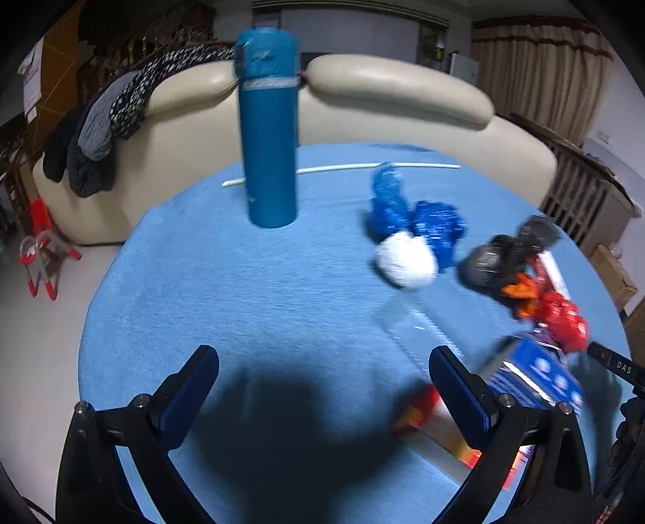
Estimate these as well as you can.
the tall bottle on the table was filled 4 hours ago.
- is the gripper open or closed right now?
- the gripper is open, with its fingers spread apart.
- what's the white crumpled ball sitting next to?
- it's next to the shiny blue crumpled balls on the table.
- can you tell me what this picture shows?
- it shows a round table with a blue cloth holding a tall bottle, a thin white stick and some colourful crumpled bits and packets, with a cream sofa behind it and black gripper fingers in front.
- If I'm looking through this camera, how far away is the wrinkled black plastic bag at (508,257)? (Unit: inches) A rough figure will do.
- 8 inches
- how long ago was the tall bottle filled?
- it was filled 4 hours ago.
